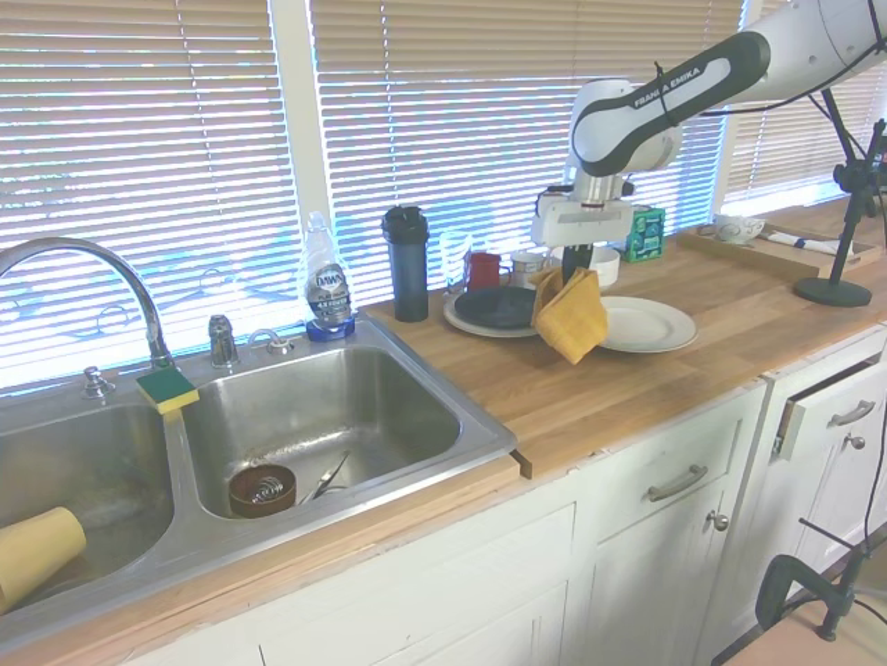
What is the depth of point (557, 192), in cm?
88.1
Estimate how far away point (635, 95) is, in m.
0.697
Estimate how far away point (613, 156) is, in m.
0.731
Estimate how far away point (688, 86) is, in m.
0.651
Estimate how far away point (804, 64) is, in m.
0.597
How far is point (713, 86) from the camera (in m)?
0.633
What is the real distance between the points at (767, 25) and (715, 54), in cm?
5.5
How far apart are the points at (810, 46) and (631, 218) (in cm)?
39.0
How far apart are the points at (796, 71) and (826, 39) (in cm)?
3.7
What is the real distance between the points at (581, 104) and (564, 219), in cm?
17.5
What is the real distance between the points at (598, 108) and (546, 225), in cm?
19.7
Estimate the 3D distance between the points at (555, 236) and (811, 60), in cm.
39.6
